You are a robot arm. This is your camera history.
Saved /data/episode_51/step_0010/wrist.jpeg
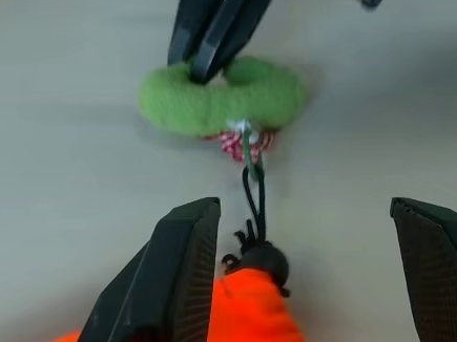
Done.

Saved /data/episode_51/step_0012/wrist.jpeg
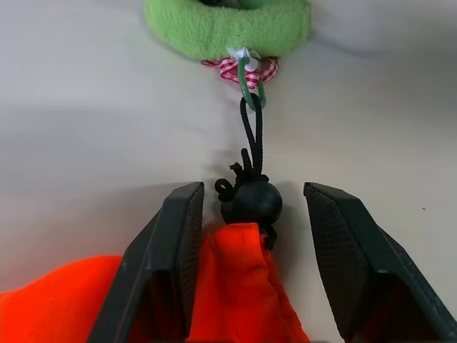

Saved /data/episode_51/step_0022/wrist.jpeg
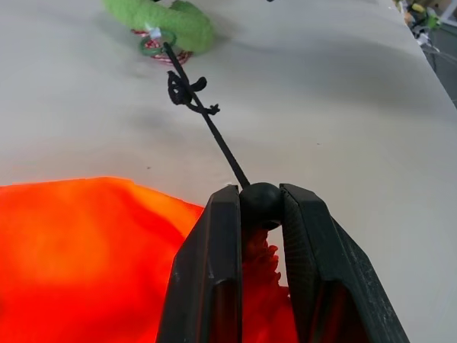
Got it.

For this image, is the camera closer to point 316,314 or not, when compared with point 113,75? Yes
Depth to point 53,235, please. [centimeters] It's roughly 12.3 cm from the lens.
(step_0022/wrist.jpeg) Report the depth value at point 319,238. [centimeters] It's about 6.8 cm away.
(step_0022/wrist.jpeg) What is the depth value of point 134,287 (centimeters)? Close to 11.8 cm.
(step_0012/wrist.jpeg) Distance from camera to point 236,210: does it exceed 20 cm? No
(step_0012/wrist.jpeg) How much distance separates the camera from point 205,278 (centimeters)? I'd say 9.1 cm.
